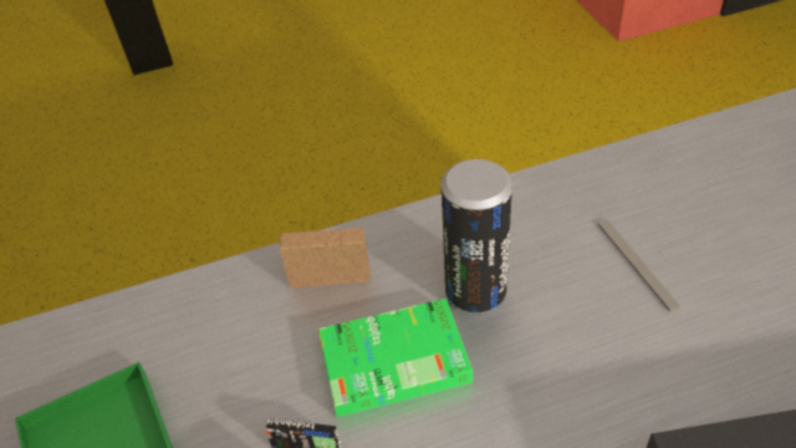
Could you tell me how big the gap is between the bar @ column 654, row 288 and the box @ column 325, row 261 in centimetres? about 21.5 centimetres
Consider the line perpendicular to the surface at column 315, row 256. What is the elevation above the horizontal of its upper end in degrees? about 0 deg
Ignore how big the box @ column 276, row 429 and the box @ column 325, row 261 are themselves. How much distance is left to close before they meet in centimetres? about 14.3 centimetres
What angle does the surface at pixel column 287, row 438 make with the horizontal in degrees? about 89 deg
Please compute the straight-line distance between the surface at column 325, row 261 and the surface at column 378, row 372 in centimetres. about 11.5 centimetres
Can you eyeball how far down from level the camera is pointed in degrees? about 46 deg
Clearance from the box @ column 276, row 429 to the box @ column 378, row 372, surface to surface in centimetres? about 2.1 centimetres
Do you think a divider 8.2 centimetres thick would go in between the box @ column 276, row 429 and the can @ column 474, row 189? yes
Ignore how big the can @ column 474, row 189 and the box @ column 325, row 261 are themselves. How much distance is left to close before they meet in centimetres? about 6.8 centimetres
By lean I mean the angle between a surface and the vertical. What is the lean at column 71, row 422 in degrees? about 90 deg
